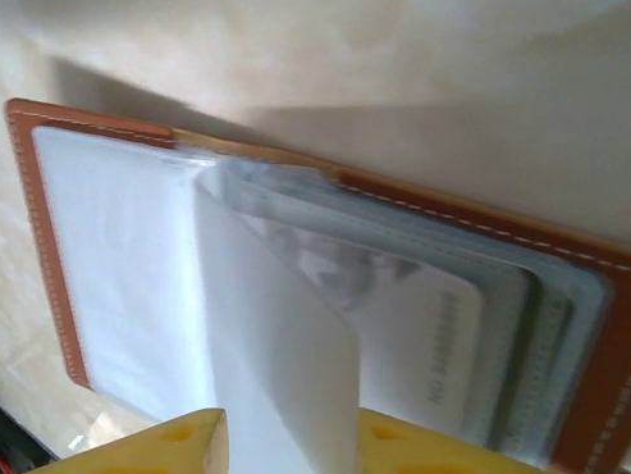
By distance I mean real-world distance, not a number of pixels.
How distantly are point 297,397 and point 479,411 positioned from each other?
1.36 inches

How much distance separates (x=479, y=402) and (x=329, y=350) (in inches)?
1.10

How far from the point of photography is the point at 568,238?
7.8 centimetres

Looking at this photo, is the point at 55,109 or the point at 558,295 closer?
the point at 558,295

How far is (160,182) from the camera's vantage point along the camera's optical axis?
11.5cm

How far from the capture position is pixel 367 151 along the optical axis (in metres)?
0.09

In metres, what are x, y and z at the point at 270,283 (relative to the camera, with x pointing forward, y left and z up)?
(0.098, 0.009, -0.009)

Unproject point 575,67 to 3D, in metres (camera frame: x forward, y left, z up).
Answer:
(0.071, -0.035, 0.023)

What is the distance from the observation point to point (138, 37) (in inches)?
4.58

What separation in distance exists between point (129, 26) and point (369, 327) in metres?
0.09

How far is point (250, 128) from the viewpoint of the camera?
10.8 cm

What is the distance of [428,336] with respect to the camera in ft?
0.30

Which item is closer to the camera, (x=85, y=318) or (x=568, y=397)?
(x=568, y=397)

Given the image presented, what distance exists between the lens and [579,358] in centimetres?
8.0

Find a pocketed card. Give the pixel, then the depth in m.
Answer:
(434, 338), 0.090 m

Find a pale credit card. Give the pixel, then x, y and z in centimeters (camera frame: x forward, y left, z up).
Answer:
(280, 338), at (9.9, 0.7, -2.0)

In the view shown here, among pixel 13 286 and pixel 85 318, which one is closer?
pixel 85 318

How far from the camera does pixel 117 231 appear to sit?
0.426 feet

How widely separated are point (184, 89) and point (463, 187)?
6.7 cm
